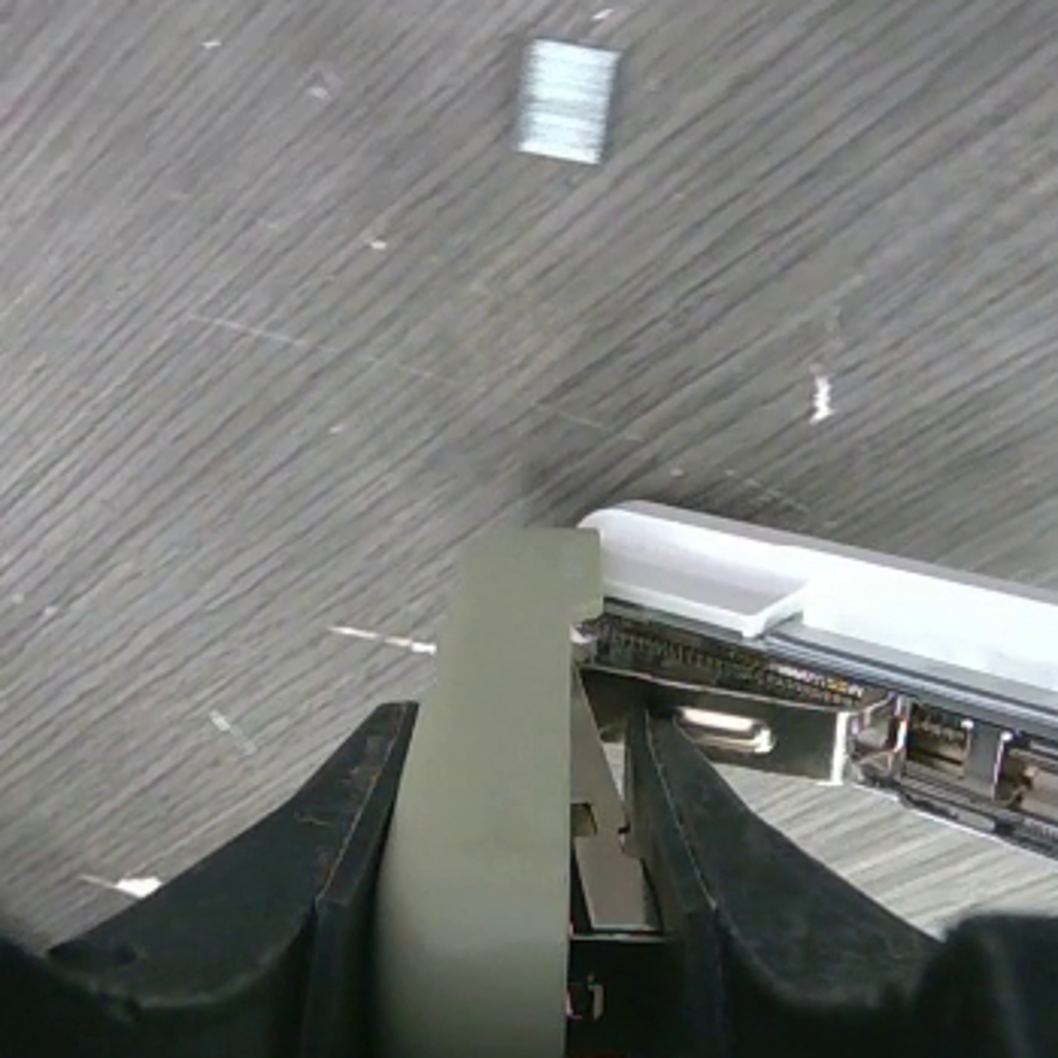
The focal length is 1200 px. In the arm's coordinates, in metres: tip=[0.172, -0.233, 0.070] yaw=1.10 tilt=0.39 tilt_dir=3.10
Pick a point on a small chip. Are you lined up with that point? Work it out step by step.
Small chip: at (571, 77)
Spot straight below the gripper: (581, 526)
Gap right in the picture: about -0.003 m
Gap up in the picture: about 0.069 m
Picture right, in the arm's axes = (cos(yaw), sin(yaw)) = (cos(1.10), sin(1.10)) = (0.454, 0.891)
Picture up, in the arm's axes = (-sin(yaw), cos(yaw)) = (-0.891, 0.454)
Move = gap right * picture right + gap up * picture up = -0.003 * (0.454, 0.891) + 0.069 * (-0.891, 0.454) = (-0.063, 0.029) m
Goal = tip + move = (0.172, -0.233) + (-0.063, 0.029) = (0.109, -0.204) m
Length of the move = sqrt((-0.063)^2 + 0.029^2) = 0.069 m
Lined up (within 0.02 m)? 0.069 >= 0.02, so no
